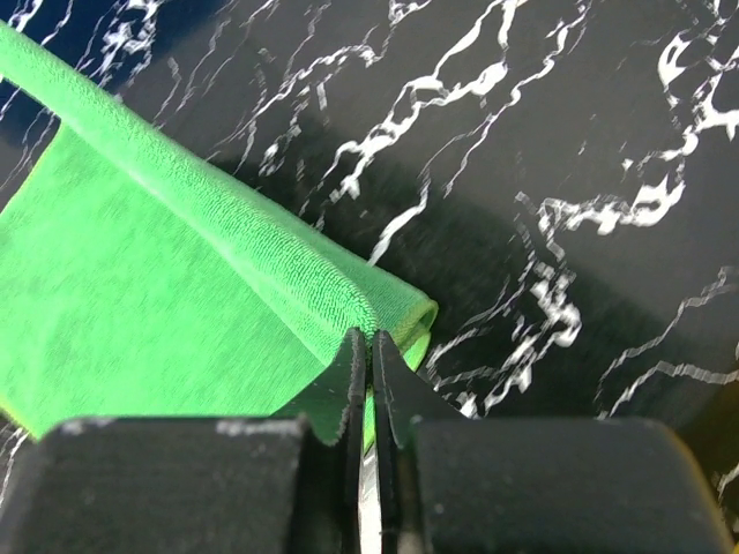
Tell me by how much the point at (x=307, y=263) is farther from the camera than the point at (x=661, y=495). Approximately 5.1 inches
